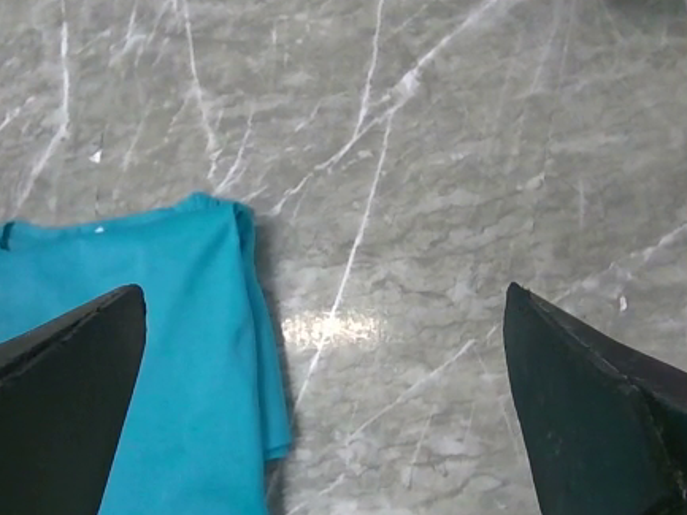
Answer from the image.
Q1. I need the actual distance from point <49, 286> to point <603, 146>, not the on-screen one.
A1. Approximately 35.8 centimetres.

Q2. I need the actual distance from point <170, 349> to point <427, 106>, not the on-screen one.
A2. Approximately 21.8 centimetres.

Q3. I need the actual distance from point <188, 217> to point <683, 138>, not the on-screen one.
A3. Approximately 29.6 centimetres.

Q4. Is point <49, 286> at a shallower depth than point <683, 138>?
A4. No.

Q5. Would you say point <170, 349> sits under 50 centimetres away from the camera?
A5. Yes.

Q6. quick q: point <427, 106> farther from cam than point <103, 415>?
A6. Yes.

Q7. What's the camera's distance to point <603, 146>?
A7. Approximately 35.9 centimetres.

